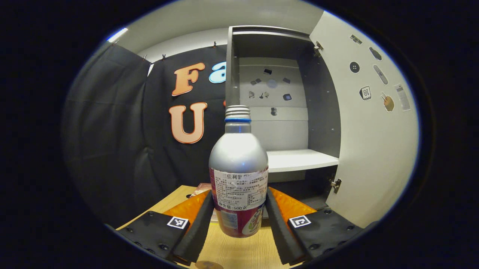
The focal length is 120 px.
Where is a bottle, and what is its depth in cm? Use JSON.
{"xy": [238, 156], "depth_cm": 9.8}
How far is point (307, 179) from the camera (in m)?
0.477
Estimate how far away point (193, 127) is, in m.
0.747
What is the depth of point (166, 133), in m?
0.772
